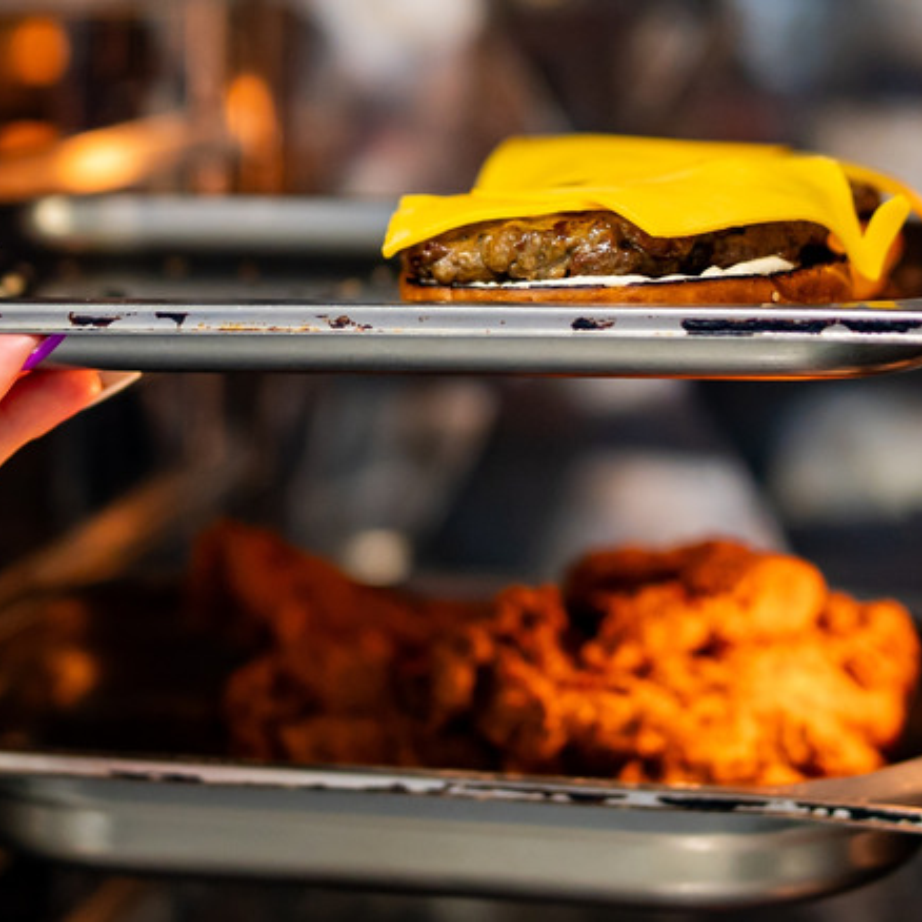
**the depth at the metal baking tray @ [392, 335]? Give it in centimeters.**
57.9 centimeters

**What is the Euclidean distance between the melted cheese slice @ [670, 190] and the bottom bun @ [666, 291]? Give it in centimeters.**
2.7 centimeters

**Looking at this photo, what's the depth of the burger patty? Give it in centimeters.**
61.9 centimeters

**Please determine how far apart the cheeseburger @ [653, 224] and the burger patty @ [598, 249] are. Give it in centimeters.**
1.9 centimeters

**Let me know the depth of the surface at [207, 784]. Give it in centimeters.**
66.4 centimeters

